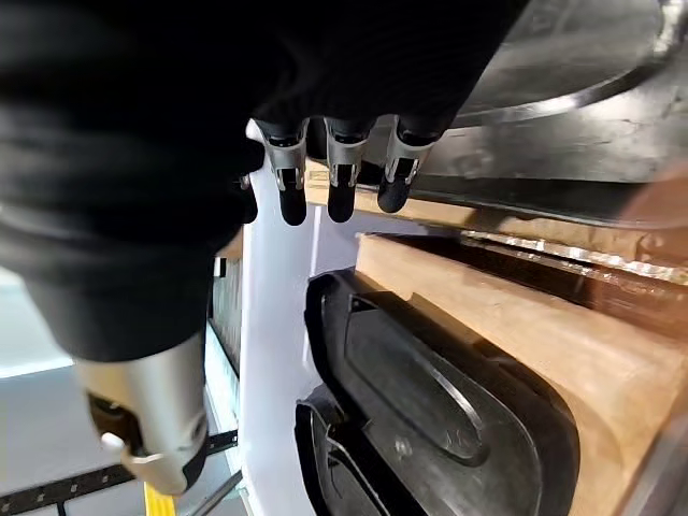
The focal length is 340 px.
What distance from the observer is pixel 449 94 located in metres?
0.077

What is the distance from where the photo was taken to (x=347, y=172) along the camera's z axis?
0.162 meters

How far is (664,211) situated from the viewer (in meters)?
0.143

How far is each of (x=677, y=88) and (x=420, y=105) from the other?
0.462ft

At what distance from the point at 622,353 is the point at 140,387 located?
8.14 inches

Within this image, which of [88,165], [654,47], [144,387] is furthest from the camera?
[654,47]

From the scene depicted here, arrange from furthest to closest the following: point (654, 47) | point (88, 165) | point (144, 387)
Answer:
point (654, 47)
point (144, 387)
point (88, 165)

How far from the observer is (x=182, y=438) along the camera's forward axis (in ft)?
0.253

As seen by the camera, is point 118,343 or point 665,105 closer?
point 118,343

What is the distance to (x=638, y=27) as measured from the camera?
0.142m

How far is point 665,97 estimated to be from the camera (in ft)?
0.461

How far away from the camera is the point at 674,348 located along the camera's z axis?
0.492 ft

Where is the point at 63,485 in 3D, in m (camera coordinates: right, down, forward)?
(-0.486, 0.389, 0.622)

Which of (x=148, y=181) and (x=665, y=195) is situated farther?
(x=665, y=195)

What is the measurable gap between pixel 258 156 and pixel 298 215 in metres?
0.121

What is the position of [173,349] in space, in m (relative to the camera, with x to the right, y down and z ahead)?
(-0.031, 0.015, 0.068)

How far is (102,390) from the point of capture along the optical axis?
0.067 metres

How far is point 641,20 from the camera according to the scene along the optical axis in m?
0.140

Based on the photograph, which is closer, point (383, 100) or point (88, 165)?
point (88, 165)

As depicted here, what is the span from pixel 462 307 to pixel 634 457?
0.388 ft

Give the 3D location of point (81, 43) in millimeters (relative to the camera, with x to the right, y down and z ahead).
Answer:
(-30, -28, 41)

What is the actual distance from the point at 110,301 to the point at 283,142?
0.331 feet

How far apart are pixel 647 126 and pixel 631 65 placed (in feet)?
0.092
